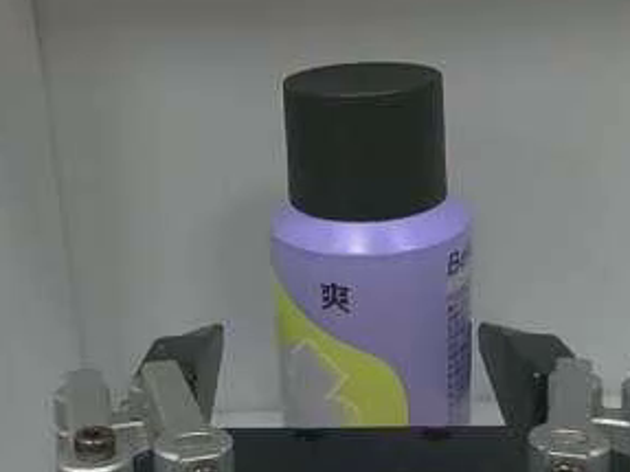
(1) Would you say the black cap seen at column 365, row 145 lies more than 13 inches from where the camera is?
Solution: no
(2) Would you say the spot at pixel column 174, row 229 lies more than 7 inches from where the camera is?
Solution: yes
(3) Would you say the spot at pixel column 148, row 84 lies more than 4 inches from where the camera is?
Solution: yes
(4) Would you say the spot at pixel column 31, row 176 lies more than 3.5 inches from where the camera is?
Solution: yes
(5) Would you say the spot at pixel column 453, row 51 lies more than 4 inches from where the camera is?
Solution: yes
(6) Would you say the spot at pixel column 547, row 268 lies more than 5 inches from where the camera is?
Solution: yes
